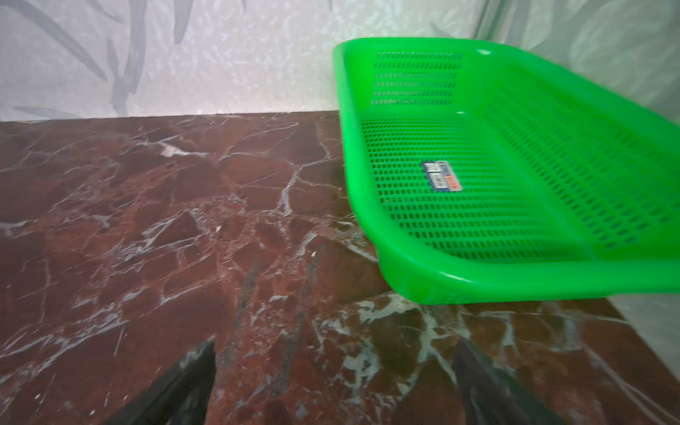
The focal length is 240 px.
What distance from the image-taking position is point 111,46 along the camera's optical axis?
360mm

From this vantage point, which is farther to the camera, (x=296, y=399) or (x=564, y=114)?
(x=564, y=114)

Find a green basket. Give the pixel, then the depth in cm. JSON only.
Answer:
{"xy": [441, 276], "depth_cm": 10.5}

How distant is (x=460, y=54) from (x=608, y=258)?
11.51 inches

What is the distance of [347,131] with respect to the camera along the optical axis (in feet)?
0.590

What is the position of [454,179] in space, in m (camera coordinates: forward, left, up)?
(0.289, -0.149, 0.039)

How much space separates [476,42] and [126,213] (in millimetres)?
494

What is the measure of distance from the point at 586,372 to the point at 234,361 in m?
0.246

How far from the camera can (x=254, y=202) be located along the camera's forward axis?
269 millimetres

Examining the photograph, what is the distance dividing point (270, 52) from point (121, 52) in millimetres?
224

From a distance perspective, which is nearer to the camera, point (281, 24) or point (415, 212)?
point (415, 212)

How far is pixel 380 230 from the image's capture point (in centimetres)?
12.0

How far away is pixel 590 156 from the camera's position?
0.229 meters

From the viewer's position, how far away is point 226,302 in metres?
0.194

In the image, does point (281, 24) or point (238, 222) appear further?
point (281, 24)

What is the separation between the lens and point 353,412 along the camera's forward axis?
0.492ft

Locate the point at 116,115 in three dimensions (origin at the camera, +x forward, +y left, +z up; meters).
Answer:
(0.423, 0.380, 0.164)

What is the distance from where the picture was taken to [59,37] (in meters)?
0.346
